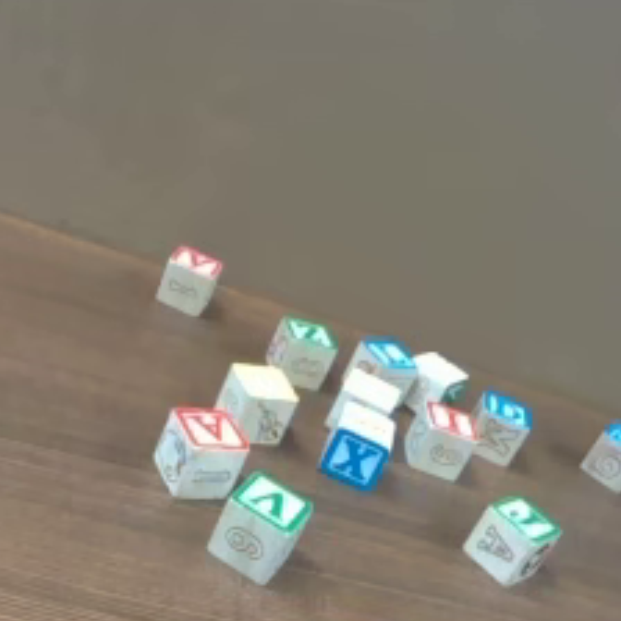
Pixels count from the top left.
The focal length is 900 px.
Prompt: Splitting the image down the middle and listing items per half, on which half's list, left or right, does the red-faced cube @ (203, 444) not appear?
Response: right

Prompt: Hit the red-faced cube @ (203, 444) sideways toward the farthest side edge of the frame. Which way is that, left or right?
Response: right

